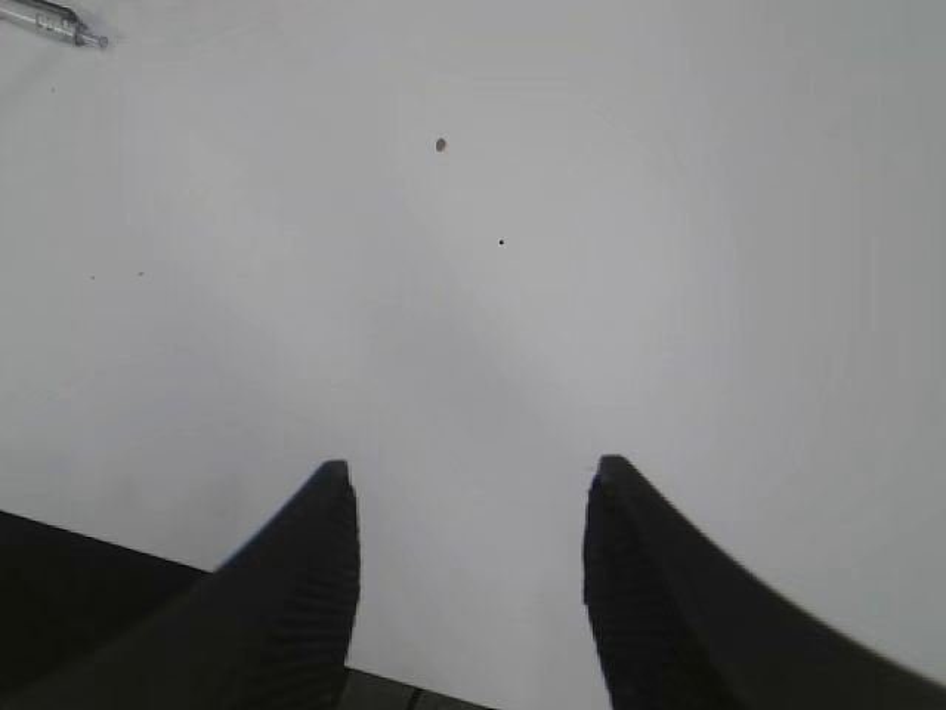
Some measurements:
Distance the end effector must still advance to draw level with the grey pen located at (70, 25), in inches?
11.1
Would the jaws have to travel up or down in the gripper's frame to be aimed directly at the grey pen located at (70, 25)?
up
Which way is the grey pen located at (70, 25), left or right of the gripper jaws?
left
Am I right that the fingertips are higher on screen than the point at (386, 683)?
yes
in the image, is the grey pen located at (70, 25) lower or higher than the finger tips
higher
